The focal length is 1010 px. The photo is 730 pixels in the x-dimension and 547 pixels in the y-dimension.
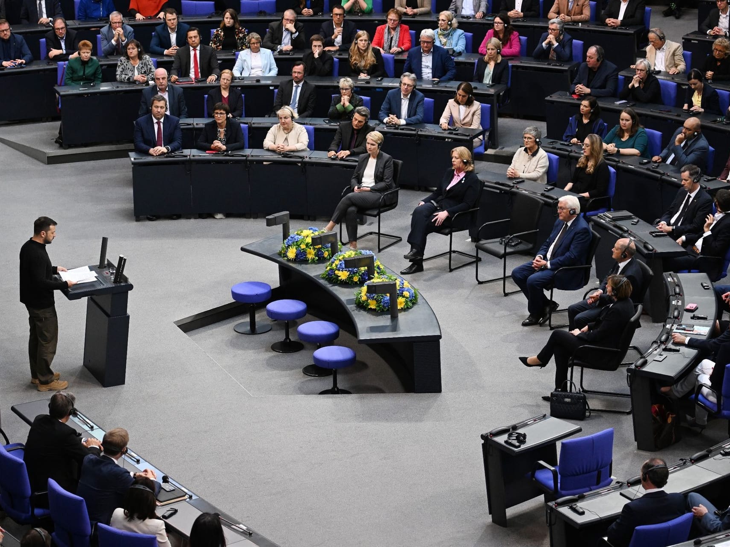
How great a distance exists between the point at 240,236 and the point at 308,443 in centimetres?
518

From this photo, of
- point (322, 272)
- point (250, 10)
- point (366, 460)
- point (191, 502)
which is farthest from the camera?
point (250, 10)

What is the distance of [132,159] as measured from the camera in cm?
1319

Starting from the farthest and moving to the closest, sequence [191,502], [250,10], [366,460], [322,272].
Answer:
[250,10] → [322,272] → [366,460] → [191,502]

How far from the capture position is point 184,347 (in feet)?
32.3

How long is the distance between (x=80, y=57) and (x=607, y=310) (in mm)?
9850

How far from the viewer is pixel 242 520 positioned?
7.20 metres

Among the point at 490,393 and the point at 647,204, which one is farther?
the point at 647,204

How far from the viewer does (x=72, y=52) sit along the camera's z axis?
55.3 feet

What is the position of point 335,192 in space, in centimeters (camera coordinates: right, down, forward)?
(-38, -106, 1321)

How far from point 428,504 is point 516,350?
9.56 feet

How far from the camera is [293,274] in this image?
11.4m

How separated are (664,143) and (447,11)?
4.50 m

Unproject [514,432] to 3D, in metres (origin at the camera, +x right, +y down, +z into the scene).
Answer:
(1.05, 1.12, 7.16)

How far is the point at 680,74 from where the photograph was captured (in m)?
14.8

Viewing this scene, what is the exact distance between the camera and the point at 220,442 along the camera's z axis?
8200 mm

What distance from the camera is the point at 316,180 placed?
13.2 m

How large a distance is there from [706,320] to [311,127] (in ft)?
22.1

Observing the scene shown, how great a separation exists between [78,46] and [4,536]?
39.4ft

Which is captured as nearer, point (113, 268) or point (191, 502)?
point (191, 502)

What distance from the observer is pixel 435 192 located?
12290 millimetres

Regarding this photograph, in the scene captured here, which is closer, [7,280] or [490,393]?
[490,393]

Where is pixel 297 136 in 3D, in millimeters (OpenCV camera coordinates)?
(-905, -1840, 13531)
